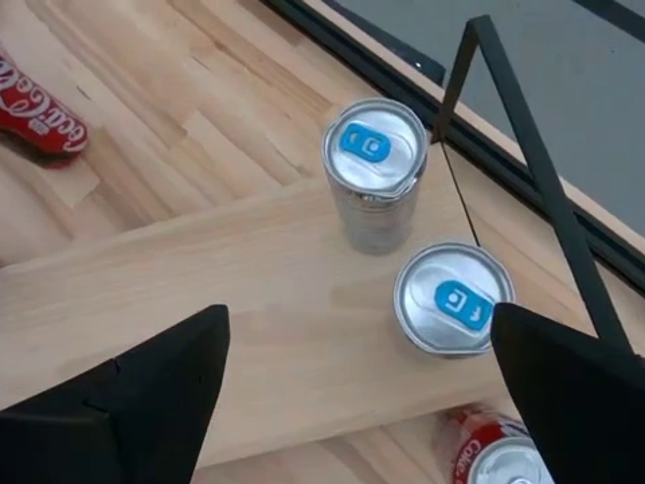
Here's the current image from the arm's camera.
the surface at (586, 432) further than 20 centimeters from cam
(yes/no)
no
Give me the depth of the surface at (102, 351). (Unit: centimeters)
about 35.3 centimeters
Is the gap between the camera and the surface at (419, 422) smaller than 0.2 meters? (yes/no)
no
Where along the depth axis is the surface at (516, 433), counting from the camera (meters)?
about 0.229 meters
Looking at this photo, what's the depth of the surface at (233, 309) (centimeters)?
about 34.7 centimeters
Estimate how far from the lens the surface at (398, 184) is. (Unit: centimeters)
about 21.5 centimeters
